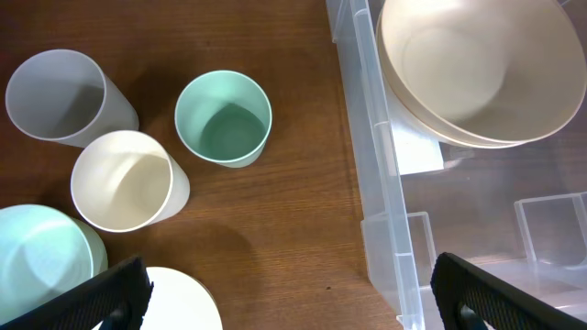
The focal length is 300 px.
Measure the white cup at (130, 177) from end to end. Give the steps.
True size ≈ 7.9 cm
Opposite edges: (73, 198), (175, 162)
Apparent size = √((175 - 73)² + (198 - 162)²) = 108 px
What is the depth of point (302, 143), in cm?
32.4
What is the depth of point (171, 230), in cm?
30.0
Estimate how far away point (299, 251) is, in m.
0.302
